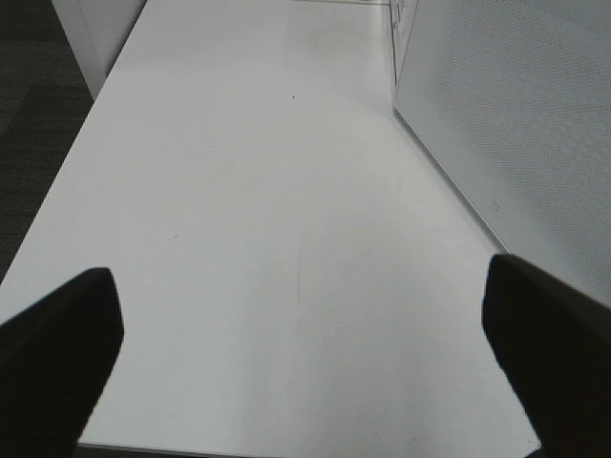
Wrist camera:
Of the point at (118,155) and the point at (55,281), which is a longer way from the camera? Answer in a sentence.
Measured from the camera, the farther of the point at (118,155) and the point at (55,281) is the point at (118,155).
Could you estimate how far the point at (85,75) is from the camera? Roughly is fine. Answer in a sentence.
The point at (85,75) has a depth from the camera of 596 millimeters.
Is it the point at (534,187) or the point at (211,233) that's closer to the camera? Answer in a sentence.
Between the point at (534,187) and the point at (211,233), the one more in the foreground is the point at (534,187).
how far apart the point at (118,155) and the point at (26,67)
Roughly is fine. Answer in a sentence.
The vector from the point at (118,155) to the point at (26,67) has a length of 1640 millimeters.
